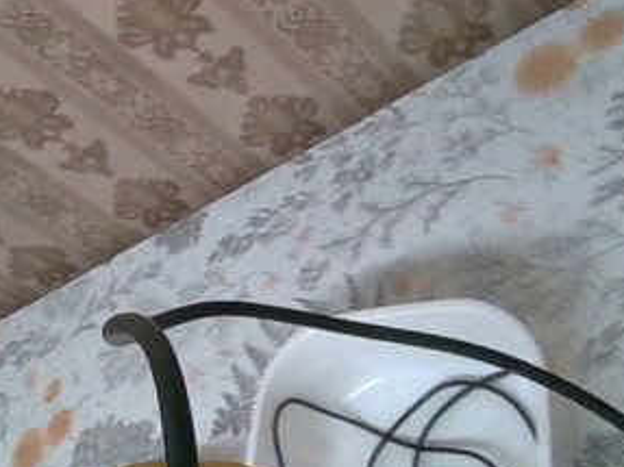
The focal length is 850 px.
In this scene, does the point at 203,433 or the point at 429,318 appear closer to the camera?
the point at 429,318

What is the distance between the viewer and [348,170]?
0.622m

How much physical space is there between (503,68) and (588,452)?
255 millimetres

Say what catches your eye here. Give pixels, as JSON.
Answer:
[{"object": "black cable", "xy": [166, 392]}]

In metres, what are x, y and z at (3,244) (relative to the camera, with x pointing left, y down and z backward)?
(0.280, 0.011, -0.742)

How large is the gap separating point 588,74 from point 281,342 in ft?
0.845

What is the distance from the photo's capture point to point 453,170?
56.8cm

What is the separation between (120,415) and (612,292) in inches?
14.40

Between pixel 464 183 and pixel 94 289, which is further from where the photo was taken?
pixel 94 289

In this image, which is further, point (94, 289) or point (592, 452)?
point (94, 289)

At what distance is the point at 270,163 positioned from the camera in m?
0.693

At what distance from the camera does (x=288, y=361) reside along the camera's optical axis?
490 millimetres

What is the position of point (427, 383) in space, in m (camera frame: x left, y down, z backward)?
(-0.063, 0.084, -0.499)

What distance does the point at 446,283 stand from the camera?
534 millimetres

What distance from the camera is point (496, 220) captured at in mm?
533

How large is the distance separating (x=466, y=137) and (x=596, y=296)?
145 millimetres

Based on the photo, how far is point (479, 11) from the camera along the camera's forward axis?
592 mm

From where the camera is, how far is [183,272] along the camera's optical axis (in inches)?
26.74
